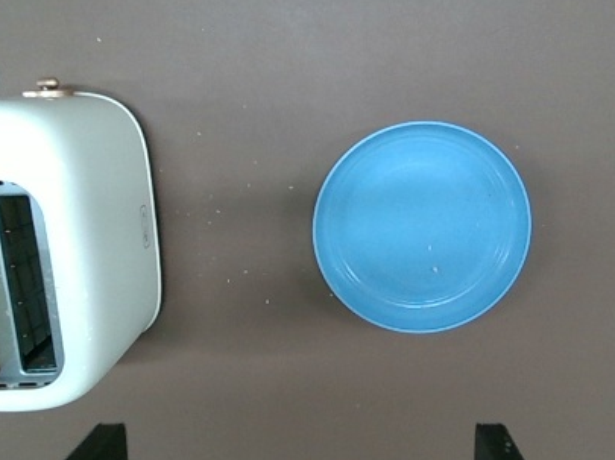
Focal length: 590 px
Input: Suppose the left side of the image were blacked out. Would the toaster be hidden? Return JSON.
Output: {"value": "yes"}
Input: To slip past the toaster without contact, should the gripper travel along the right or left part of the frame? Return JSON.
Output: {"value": "right"}
